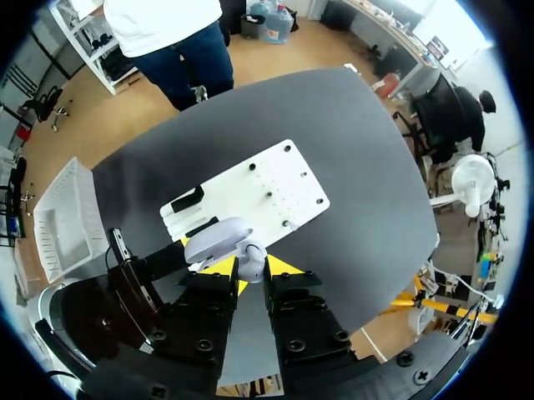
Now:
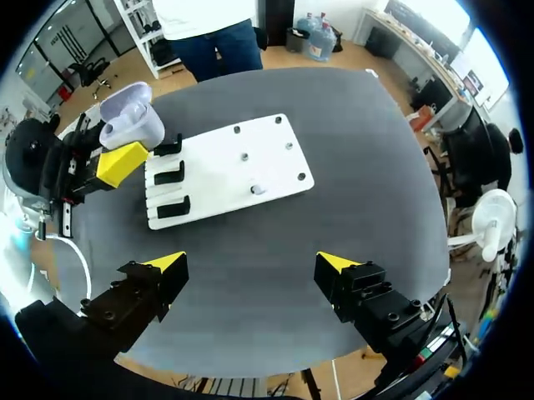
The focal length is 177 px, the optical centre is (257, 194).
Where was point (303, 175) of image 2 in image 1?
[321, 200]
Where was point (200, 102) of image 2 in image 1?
[198, 137]
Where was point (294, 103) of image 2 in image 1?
[293, 121]
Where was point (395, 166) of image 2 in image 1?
[386, 165]
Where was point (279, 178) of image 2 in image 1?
[303, 207]
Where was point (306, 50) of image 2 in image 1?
[263, 35]
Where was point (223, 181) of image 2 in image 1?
[255, 222]
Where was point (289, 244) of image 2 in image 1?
[320, 257]
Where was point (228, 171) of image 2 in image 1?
[256, 211]
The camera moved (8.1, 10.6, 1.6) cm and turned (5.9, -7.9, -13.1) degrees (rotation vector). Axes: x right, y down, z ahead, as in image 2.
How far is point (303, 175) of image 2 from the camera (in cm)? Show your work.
In image 1: (321, 200)
Lens distortion: small
Without the rotation = (321, 200) rotated by (-5.9, 7.9, 13.1) degrees = (346, 238)
Parallax in y = 238 - 175 = 63 px
Pixels from centre = 238 - 194 = 44 px
Depth = (focal length × move down - pixels from centre × move ahead) / parallax = (177 × 10.6 - 44 × 1.6) / 63 = (1876.2 - 70.4) / 63 = 1805.8 / 63 = 28.7 cm
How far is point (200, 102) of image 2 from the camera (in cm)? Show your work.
In image 1: (198, 137)
Lens distortion: too large to triangulate
Depth ≈ 35.1 cm
